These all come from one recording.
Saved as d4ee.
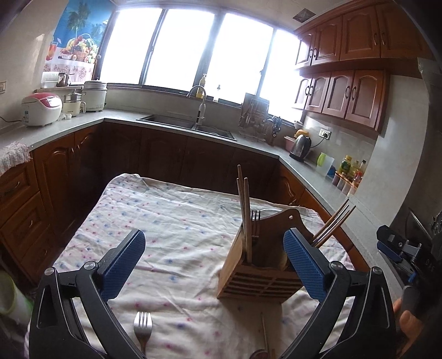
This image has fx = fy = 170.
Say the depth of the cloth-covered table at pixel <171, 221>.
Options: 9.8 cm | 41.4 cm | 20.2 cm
41.4 cm

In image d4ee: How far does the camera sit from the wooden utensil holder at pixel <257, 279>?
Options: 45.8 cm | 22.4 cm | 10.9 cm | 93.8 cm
22.4 cm

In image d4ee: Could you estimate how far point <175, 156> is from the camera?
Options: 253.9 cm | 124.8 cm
124.8 cm

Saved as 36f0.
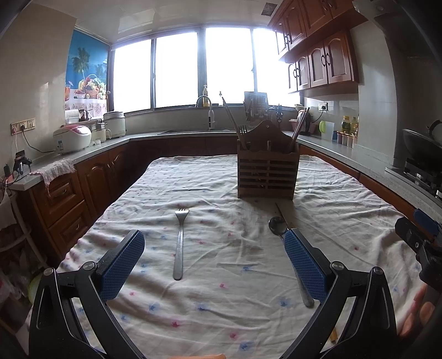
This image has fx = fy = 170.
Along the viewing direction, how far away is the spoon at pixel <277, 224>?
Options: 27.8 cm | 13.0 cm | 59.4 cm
27.8 cm

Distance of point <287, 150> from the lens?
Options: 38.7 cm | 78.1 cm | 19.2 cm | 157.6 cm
38.7 cm

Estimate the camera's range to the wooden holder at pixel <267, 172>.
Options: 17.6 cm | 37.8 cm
37.8 cm

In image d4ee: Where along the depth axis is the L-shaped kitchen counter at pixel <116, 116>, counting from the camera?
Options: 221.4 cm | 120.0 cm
120.0 cm

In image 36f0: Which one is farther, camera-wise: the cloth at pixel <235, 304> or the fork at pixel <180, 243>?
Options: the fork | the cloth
the fork

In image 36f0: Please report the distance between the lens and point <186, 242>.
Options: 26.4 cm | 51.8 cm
26.4 cm

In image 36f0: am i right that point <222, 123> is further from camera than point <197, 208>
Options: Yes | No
Yes

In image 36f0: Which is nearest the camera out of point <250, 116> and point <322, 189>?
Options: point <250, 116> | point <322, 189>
point <322, 189>

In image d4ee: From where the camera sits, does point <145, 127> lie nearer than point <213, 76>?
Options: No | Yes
Yes

